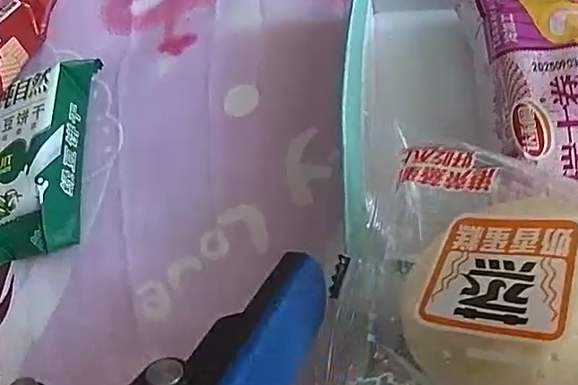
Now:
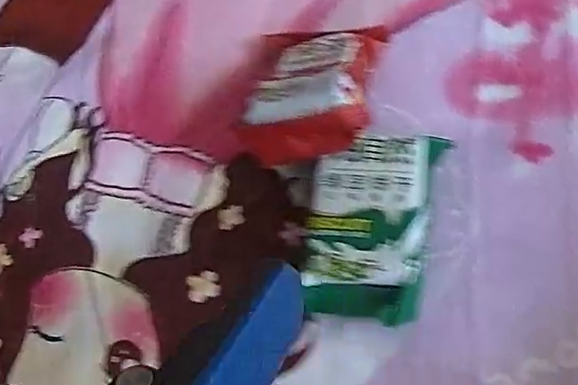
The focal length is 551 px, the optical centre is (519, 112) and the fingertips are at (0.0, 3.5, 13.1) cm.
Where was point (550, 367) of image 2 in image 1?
[198, 263]
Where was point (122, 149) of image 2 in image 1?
out of view
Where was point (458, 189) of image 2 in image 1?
[108, 105]
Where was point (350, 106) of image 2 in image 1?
out of view
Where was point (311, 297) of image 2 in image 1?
out of view
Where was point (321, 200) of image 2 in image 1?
out of view
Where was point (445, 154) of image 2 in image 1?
[96, 75]
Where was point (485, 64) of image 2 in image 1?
out of view
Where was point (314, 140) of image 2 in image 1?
out of view
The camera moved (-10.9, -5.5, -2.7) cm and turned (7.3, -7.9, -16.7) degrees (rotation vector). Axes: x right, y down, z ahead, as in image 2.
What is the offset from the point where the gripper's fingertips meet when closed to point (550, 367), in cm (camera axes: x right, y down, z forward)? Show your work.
In image 1: (198, 263)
Lens distortion: too large to triangulate
Depth by eye ≈ 19.1 cm
Right of the camera ≈ 1.2 cm
Down from the camera ≈ 9.6 cm
Offset = (right, down, depth) - fingertips = (1.2, 9.6, 19.1) - (0.0, 3.5, 13.1) = (1.2, 6.1, 6.0) cm
If I closed now, would that point be between the fingertips? no
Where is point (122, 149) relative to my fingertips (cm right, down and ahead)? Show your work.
In image 1: out of view, so can't triangulate
Depth by eye ≈ 19.6 cm
Right of the camera ≈ -17.5 cm
Down from the camera ≈ 1.6 cm
Offset = (right, down, depth) - fingertips = (-17.5, 1.6, 19.6) - (0.0, 3.5, 13.1) = (-17.5, -1.9, 6.5) cm
If I closed now, would that point be between the fingertips? no
